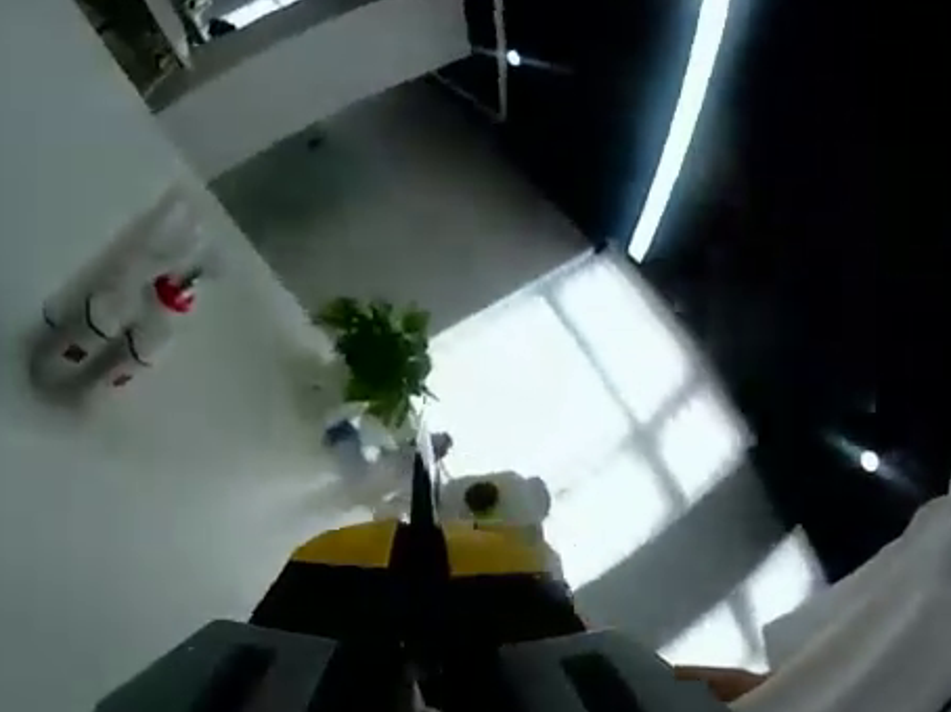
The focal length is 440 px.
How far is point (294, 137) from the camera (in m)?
3.460
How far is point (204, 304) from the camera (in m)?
0.706
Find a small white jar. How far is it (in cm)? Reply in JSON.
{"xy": [495, 501], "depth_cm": 26.9}
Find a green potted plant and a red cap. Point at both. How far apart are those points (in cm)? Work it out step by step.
Green potted plant: pixel (380, 357), depth ≈ 114.8 cm
Red cap: pixel (174, 294), depth ≈ 30.8 cm
Gap across the image ≈ 13.9 cm
Depth gap = 114.8 - 30.8 = 84.0 cm
Distance = √(gap across the image² + depth gap²) = √(13.9² + 84.0²) = 85.1 cm
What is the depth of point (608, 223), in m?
2.826
